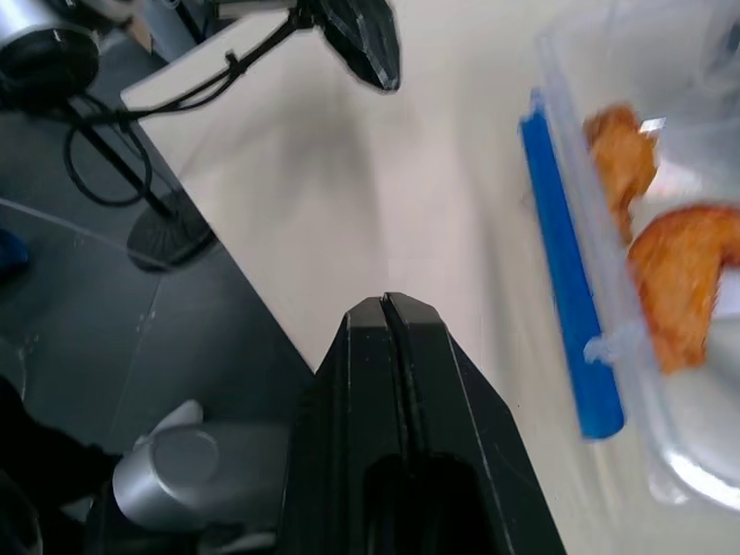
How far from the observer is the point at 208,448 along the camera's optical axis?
0.397 m

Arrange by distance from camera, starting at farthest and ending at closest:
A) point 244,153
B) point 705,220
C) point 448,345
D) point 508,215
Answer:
1. point 244,153
2. point 508,215
3. point 705,220
4. point 448,345

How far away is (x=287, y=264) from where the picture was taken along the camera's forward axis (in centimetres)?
29.4

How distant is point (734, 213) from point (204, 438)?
1.324ft

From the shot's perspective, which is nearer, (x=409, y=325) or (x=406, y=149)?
(x=409, y=325)

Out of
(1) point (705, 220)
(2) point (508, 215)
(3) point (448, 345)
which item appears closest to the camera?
(3) point (448, 345)

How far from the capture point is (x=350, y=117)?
0.357 m

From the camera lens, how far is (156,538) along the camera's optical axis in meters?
0.335

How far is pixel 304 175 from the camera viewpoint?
0.340 meters

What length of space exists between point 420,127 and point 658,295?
208 millimetres

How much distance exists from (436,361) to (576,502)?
14.6cm

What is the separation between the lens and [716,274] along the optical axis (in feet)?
0.528

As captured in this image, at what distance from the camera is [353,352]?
68 millimetres

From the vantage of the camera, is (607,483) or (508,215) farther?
(508,215)

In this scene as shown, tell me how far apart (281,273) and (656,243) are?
0.668ft

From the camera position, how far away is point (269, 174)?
355 mm

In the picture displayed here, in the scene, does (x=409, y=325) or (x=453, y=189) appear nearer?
(x=409, y=325)

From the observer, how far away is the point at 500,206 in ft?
0.858

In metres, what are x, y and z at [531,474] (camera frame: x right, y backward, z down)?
(0.022, -0.059, 0.026)

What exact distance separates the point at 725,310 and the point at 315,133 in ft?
0.948

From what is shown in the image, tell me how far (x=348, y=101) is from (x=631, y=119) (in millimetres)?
228

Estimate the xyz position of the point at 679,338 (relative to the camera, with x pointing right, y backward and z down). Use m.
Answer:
(0.110, -0.157, 0.022)

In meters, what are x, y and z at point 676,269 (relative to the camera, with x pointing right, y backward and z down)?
(0.113, -0.162, -0.002)
